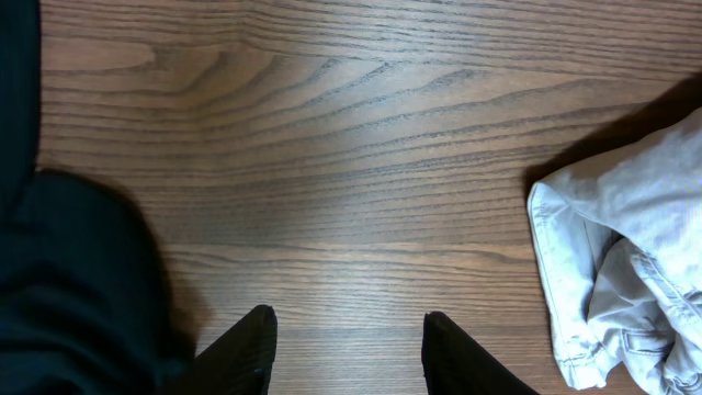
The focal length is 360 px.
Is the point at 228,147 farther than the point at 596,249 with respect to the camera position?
No

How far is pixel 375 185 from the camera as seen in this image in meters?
0.24

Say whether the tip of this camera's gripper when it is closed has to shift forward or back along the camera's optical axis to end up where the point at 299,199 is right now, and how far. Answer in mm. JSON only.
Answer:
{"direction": "forward", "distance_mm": 139}

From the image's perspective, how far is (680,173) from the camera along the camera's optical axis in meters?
0.20

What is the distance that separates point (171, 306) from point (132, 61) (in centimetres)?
16.2

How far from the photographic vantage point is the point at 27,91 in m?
0.19

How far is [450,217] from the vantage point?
9.86 inches

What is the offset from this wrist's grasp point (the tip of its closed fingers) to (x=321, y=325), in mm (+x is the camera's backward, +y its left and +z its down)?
(-175, 22, 62)

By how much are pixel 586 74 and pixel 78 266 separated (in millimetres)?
343

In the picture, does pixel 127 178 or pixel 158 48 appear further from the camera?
pixel 127 178

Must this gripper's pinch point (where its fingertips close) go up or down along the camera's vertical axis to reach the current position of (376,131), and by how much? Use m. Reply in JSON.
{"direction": "up", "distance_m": 0.076}

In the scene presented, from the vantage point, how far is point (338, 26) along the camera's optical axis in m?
0.20

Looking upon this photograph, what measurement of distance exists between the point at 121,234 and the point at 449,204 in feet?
0.70

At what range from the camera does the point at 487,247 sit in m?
0.26

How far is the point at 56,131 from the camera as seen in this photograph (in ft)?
0.67

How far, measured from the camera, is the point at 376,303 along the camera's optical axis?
0.880ft

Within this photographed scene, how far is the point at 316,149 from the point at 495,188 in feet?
0.41

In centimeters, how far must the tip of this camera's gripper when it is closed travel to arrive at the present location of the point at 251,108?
15.8

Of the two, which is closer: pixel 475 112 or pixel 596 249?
pixel 475 112

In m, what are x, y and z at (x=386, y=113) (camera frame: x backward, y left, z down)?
(-0.222, -0.021, -0.053)

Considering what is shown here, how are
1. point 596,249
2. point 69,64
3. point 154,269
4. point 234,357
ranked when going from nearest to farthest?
1. point 234,357
2. point 69,64
3. point 154,269
4. point 596,249

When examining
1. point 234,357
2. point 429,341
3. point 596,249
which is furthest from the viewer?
point 596,249

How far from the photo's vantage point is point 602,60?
22.4 cm

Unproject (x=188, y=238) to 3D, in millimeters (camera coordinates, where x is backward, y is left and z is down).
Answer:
(-236, 109, 27)

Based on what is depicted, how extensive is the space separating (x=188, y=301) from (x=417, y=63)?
22.2 centimetres

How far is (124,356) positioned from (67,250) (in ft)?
0.26

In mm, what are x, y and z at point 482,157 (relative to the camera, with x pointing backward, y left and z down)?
(-238, -87, -28)
